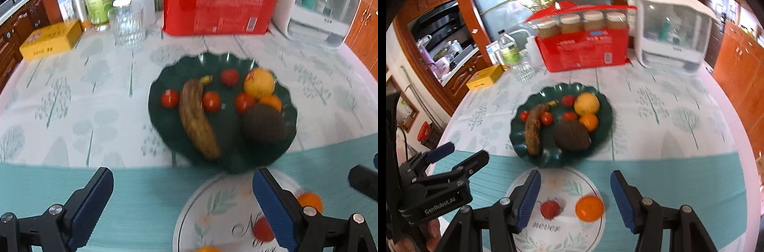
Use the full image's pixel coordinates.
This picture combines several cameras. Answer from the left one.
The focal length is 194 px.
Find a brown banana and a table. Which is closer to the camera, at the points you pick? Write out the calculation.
Brown banana: pixel (197, 119), depth ≈ 25.8 cm
Table: pixel (72, 100), depth ≈ 32.8 cm
Compare the depths: 25.8 < 32.8
Closer to the camera: brown banana
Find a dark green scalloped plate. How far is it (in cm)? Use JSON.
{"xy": [163, 106], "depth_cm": 29.7}
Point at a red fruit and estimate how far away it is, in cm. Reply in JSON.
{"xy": [262, 229], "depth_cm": 18.1}
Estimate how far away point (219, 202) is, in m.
0.228
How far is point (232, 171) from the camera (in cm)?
23.1
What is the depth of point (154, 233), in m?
0.204
